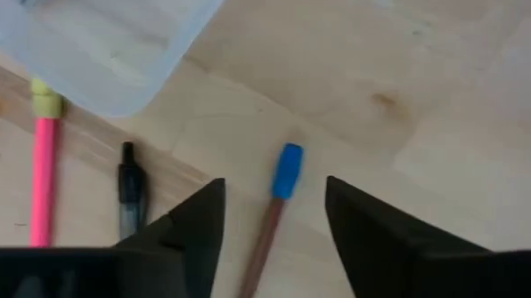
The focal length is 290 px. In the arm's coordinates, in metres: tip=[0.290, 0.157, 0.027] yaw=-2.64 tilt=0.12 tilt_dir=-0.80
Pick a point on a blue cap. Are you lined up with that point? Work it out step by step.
Blue cap: at (288, 171)
Going straight down, the gripper lands at: (271, 161)
Gap right in the image ≈ 0.007 m
Gap up in the image ≈ -0.003 m
Image right, in the arm's axes = (cos(yaw), sin(yaw)) = (cos(-2.64), sin(-2.64)) = (-0.877, -0.481)
Image up, in the arm's axes = (-sin(yaw), cos(yaw)) = (0.481, -0.877)
Move = gap right · image right + gap up · image up = 0.007 · (-0.877, -0.481) + (-0.003) · (0.481, -0.877) = (-0.008, -0.001) m
Target = tip + move = (0.290, 0.157) + (-0.008, -0.001) = (0.282, 0.156) m
Distance to move = √((-0.008)² + (-0.001)²) = 0.008 m
Lined up (within 0.02 m)? 0.008 < 0.02, so yes
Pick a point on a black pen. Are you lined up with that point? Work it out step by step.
Black pen: at (131, 196)
Going straight down, the gripper lands at: (271, 161)
Gap right in the image ≈ -0.067 m
Gap up in the image ≈ -0.017 m
Image right, in the arm's axes = (cos(yaw), sin(yaw)) = (cos(-2.64), sin(-2.64)) = (-0.877, -0.481)
Image up, in the arm's axes = (-sin(yaw), cos(yaw)) = (0.481, -0.877)
Move = gap right · image right + gap up · image up = -0.067 · (-0.877, -0.481) + (-0.017) · (0.481, -0.877) = (0.051, 0.047) m
Target = tip + move = (0.290, 0.157) + (0.051, 0.047) = (0.341, 0.204) m
Distance to move = √(0.051² + 0.047²) = 0.069 m
Lined up (within 0.02 m)? 0.069 ≥ 0.02, so no
